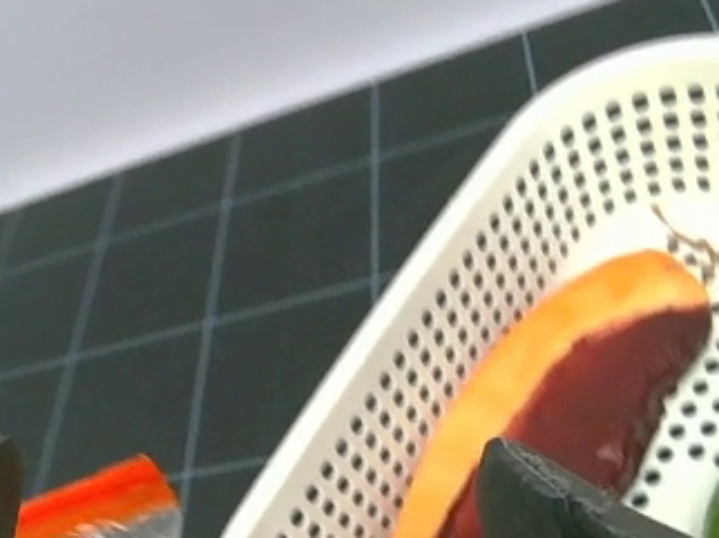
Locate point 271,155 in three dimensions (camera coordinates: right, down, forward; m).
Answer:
(-0.064, -0.080, 0.630)

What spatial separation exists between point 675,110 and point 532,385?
0.472ft

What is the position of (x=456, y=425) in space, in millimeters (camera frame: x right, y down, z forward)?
(42, 69, 386)

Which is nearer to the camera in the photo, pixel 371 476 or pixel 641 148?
pixel 371 476

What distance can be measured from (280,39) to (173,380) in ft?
0.872

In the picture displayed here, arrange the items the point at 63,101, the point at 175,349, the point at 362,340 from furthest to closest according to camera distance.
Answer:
the point at 63,101, the point at 175,349, the point at 362,340

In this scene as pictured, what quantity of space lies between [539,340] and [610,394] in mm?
41

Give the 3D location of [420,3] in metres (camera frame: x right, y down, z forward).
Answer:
(0.039, -0.178, 0.622)

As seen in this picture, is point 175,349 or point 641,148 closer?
point 641,148

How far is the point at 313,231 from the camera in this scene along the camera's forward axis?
0.559 metres

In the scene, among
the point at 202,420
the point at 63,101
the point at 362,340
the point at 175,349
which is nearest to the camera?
the point at 362,340

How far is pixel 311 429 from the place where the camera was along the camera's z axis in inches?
13.61

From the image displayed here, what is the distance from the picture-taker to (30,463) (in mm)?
512

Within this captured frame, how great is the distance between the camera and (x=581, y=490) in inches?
4.72

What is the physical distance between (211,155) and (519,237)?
31.0cm

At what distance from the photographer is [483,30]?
24.70 inches

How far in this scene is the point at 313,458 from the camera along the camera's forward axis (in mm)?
345

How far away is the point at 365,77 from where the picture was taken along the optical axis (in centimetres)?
64.8

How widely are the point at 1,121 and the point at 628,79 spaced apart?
19.10 inches

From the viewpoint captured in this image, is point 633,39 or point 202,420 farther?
point 633,39

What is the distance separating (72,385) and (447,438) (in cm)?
27.7

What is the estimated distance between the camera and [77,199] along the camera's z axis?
2.259ft

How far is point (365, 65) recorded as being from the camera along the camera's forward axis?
0.648 m
